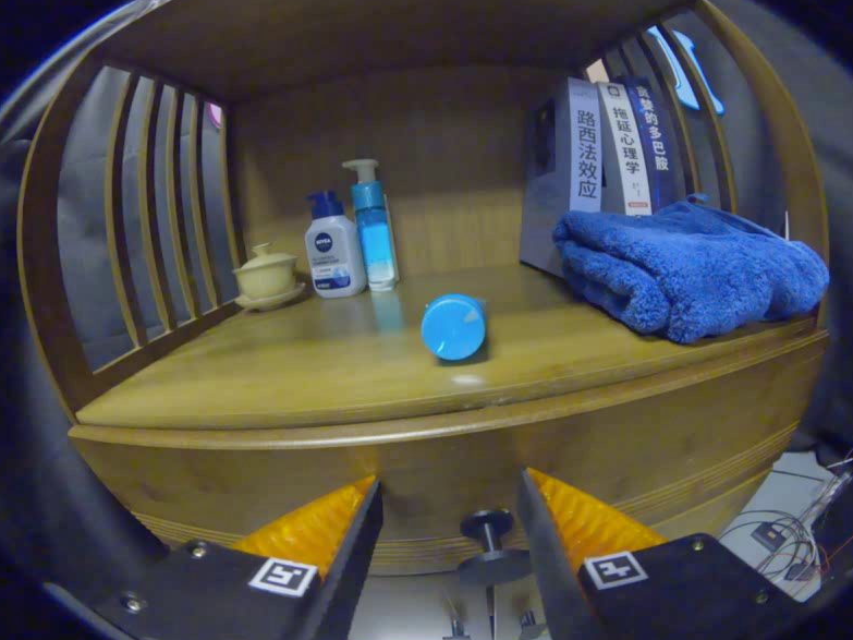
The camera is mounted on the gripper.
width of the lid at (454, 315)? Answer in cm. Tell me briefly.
Probably around 3.1cm.
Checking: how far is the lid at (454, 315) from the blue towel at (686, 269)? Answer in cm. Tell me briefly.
Around 12.4cm, point to point.
